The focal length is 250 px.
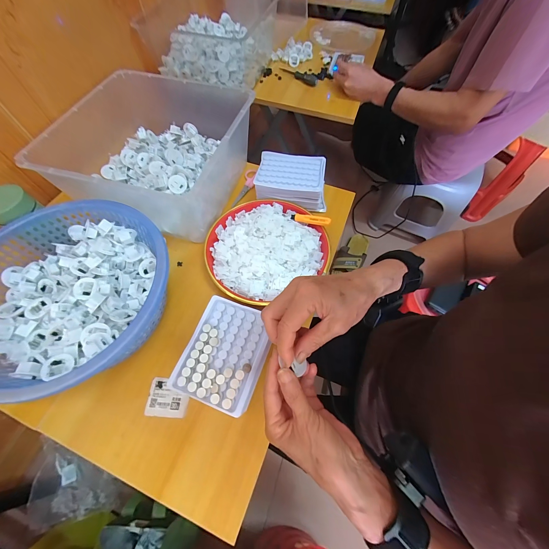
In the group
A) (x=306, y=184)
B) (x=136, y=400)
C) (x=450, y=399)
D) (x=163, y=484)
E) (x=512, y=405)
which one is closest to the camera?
(x=512, y=405)

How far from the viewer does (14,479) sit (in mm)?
650

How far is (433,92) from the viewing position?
0.604 metres

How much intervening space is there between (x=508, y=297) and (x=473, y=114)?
22.92 inches

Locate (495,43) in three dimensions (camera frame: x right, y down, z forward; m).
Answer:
(0.448, -0.469, 0.499)

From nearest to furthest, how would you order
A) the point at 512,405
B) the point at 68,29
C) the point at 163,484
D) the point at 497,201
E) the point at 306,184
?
the point at 512,405
the point at 163,484
the point at 306,184
the point at 68,29
the point at 497,201

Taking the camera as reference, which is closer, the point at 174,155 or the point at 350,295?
the point at 350,295

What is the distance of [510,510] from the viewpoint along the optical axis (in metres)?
0.158

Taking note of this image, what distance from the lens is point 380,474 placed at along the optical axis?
0.746 ft

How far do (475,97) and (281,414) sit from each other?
0.737 m

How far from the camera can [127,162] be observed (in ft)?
1.633

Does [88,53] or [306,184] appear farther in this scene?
[88,53]

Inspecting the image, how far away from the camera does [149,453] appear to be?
0.316m

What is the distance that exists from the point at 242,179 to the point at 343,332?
0.434 m

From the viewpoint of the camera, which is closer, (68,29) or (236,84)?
(68,29)

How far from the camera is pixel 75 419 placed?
1.111 feet

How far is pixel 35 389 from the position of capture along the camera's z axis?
10.21 inches

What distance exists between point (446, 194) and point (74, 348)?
3.553 feet

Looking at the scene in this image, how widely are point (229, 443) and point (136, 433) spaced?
12.4cm

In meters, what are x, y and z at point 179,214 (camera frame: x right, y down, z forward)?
(-0.165, -0.103, 0.427)

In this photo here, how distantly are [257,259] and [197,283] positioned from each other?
0.377 feet

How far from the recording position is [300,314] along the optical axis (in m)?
0.225

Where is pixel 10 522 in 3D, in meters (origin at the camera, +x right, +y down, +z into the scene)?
(-0.723, 0.680, 0.673)
